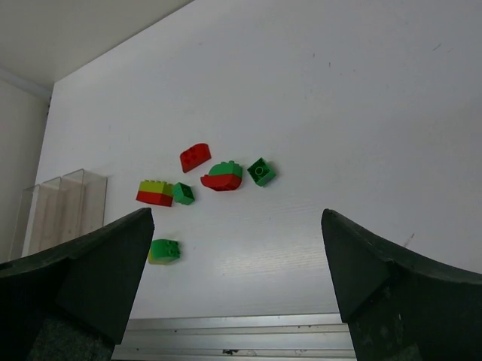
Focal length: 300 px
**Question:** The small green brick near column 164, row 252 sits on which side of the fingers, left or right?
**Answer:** left

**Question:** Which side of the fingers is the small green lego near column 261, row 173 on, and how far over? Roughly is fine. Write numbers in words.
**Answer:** right by twenty-six millimetres

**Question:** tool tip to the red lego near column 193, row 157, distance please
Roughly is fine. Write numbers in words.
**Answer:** four hundred two millimetres

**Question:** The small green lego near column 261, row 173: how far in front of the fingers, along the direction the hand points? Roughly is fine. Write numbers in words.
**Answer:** two hundred twenty millimetres

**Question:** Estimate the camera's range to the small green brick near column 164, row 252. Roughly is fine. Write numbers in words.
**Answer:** four hundred ninety-one millimetres

